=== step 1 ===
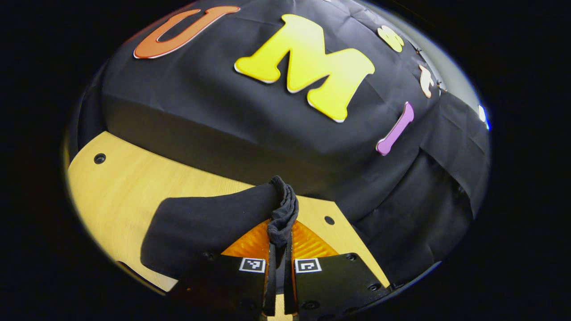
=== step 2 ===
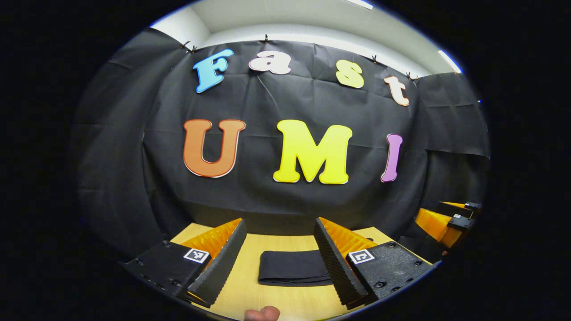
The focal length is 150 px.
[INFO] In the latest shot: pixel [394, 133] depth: 59.6 centimeters
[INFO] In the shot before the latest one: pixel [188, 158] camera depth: 34.6 centimeters
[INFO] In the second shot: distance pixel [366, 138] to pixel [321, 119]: 24.7 centimeters
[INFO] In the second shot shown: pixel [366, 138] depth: 59.6 centimeters
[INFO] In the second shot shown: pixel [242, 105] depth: 54.7 centimeters
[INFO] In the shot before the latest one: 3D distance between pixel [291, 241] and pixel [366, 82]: 50.1 centimeters
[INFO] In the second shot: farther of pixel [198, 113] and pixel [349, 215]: pixel [349, 215]
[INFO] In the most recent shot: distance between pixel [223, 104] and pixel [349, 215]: 83.8 centimeters
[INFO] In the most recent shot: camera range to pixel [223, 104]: 54.0 centimeters
